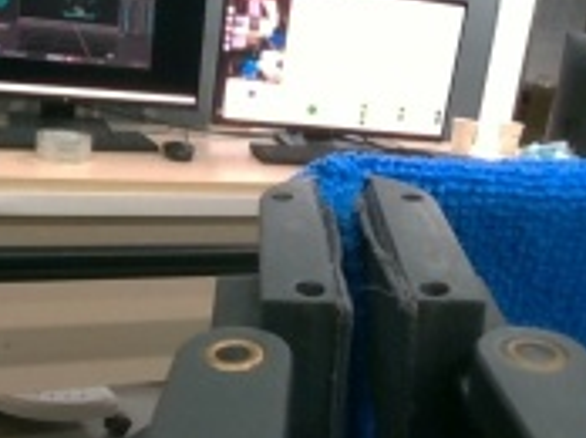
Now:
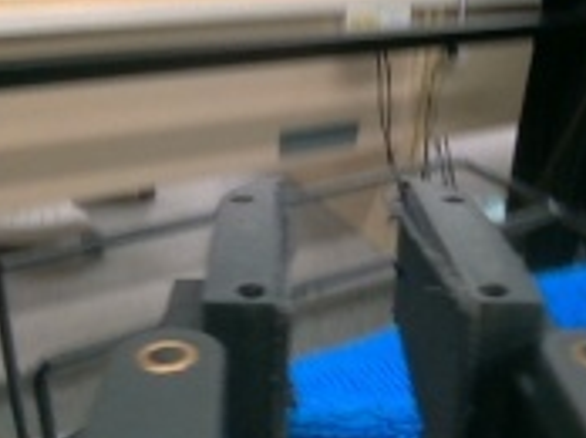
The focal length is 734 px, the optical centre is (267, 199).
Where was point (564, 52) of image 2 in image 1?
out of view
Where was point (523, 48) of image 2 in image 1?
hidden
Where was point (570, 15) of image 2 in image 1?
out of view
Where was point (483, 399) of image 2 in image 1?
on the gripper
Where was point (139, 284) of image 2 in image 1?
out of view
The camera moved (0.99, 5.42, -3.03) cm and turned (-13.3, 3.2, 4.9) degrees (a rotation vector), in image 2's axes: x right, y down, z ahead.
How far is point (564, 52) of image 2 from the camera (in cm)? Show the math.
In image 1: out of view, so can't triangulate
Depth by eye ≈ 150.1 cm
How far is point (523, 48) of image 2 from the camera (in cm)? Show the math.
In image 1: hidden, so can't triangulate
Depth by eye ≈ 184.8 cm
